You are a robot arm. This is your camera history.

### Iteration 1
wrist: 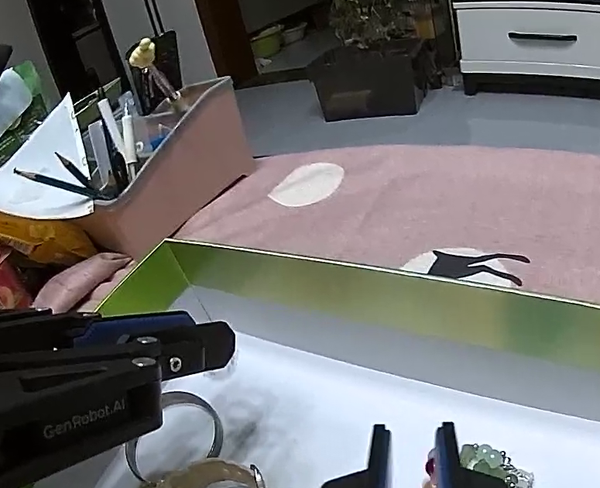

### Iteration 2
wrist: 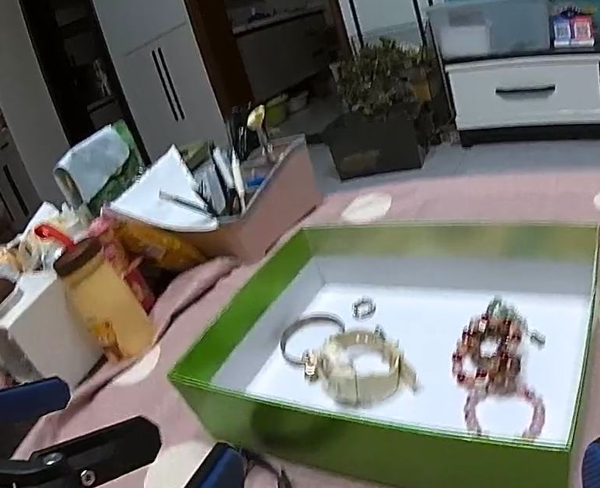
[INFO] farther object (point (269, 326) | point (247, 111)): point (247, 111)
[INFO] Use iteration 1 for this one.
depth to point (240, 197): 45.4 cm
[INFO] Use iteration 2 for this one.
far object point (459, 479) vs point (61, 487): point (459, 479)
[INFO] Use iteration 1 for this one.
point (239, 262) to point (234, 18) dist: 269.4 cm
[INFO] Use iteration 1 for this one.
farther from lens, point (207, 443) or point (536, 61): point (536, 61)
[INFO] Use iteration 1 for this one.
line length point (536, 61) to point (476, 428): 160.3 cm
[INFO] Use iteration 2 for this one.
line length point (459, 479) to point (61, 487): 19.7 cm
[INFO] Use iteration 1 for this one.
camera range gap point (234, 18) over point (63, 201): 216.1 cm
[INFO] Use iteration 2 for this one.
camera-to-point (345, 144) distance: 193.6 cm
